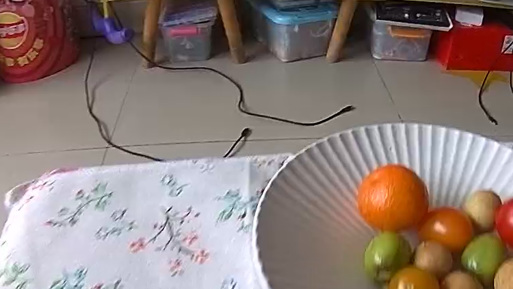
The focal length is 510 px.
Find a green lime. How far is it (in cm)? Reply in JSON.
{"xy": [387, 253], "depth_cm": 27.9}
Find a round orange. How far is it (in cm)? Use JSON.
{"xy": [391, 197], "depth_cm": 29.0}
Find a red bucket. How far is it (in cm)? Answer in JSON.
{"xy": [26, 3], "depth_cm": 96.0}
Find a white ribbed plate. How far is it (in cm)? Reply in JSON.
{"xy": [311, 237], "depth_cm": 29.0}
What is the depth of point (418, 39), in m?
1.187
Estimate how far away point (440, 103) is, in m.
1.103
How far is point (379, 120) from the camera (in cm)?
102.3
